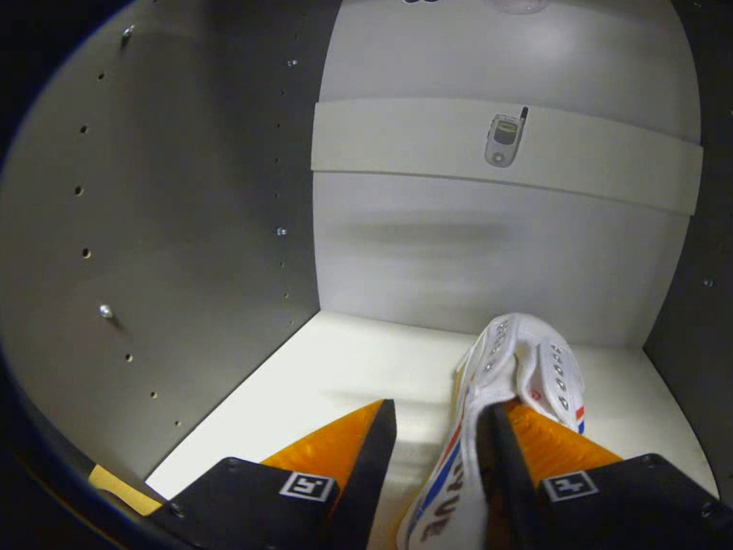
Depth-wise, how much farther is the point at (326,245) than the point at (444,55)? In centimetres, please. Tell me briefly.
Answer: 11 centimetres, approximately.
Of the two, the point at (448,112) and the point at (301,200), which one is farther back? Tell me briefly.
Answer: It would be the point at (301,200).
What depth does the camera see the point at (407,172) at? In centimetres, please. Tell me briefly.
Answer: Roughly 24 centimetres.
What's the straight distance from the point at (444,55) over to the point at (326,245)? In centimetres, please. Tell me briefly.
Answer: It comes to 22 centimetres.
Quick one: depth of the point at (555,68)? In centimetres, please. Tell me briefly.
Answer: Its depth is about 16 centimetres.
